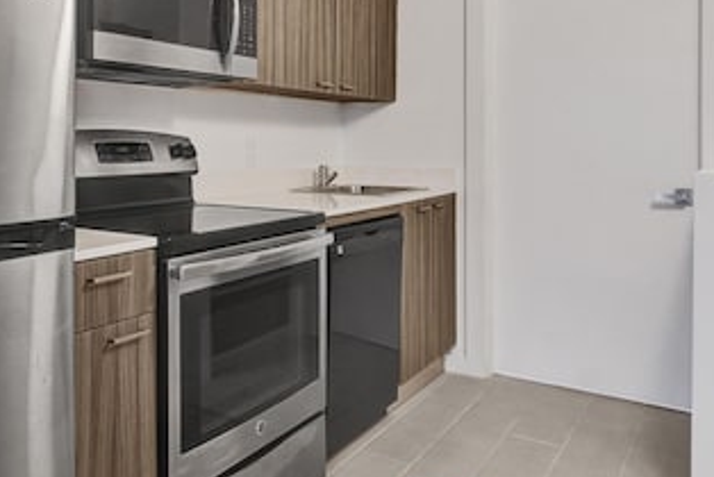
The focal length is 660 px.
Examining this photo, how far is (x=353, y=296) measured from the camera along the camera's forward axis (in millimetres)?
2566

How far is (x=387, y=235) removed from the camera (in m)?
2.78

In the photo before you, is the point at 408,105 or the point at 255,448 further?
the point at 408,105

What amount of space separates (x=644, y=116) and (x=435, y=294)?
1272 millimetres

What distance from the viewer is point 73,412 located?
138 cm

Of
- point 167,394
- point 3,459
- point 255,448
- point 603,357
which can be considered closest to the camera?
point 3,459

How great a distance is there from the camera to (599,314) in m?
3.52

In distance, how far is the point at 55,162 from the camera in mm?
1256

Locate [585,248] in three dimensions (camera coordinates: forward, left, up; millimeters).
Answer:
(3498, -1073, -22)

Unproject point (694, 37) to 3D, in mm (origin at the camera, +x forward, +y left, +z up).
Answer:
(3157, -1476, 919)

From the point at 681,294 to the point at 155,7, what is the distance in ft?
8.82

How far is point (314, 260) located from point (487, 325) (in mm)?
1698

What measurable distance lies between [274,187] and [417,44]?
1.19 metres

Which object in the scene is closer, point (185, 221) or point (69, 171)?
point (69, 171)

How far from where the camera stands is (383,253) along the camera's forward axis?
2.76 m

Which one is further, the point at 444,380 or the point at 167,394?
the point at 444,380

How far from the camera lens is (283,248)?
6.58ft

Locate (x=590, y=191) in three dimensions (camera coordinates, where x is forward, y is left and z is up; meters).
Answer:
(3.46, -1.10, 0.25)

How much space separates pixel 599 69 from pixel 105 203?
8.06ft

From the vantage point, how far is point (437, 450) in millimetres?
2789

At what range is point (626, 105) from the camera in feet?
10.9

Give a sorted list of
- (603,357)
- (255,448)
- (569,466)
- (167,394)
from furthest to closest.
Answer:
(603,357)
(569,466)
(255,448)
(167,394)

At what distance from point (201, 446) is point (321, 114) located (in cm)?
217
